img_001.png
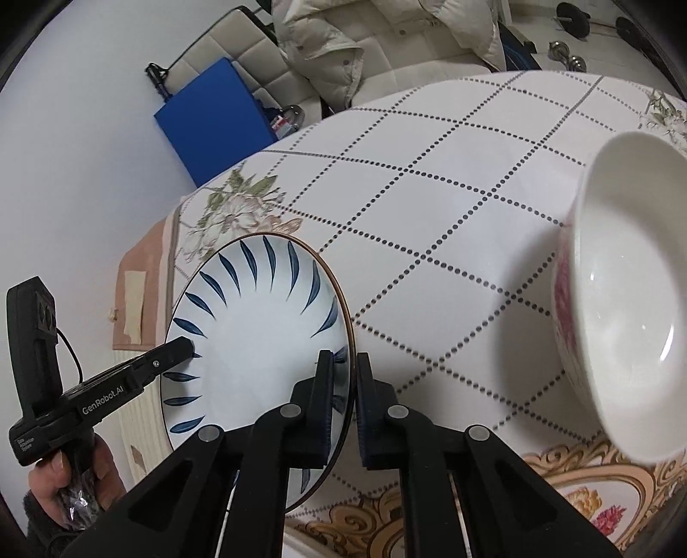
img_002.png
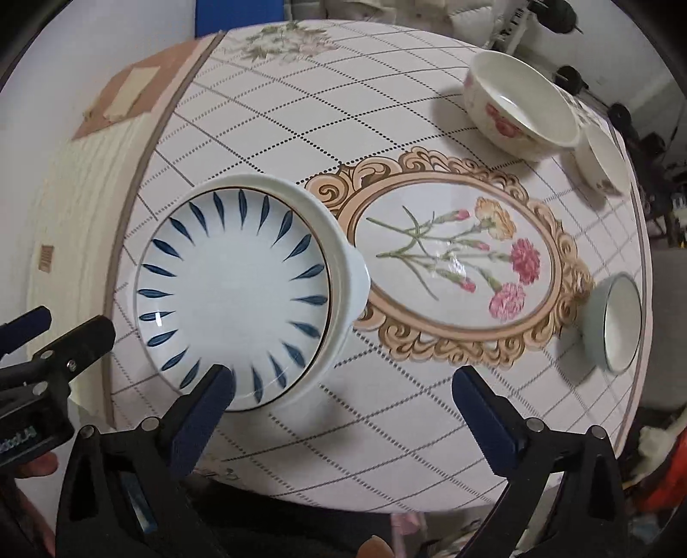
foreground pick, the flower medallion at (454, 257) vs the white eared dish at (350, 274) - The white eared dish
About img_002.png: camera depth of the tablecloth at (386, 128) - 24.0 centimeters
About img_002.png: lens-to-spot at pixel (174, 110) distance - 25.2 centimeters
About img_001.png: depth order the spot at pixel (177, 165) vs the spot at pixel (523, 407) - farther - The spot at pixel (177, 165)
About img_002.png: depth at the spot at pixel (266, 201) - 19.1 centimeters
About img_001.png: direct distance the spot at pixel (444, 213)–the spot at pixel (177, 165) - 81.0 centimeters
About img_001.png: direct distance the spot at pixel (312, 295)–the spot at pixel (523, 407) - 14.2 centimeters
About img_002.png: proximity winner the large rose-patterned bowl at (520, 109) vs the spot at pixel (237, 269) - The spot at pixel (237, 269)
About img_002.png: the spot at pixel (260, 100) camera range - 24.7 centimeters
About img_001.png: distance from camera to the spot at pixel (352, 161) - 18.9 centimeters
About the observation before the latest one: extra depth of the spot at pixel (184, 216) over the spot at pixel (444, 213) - 15.7 centimeters
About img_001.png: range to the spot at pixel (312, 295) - 15.3 centimeters
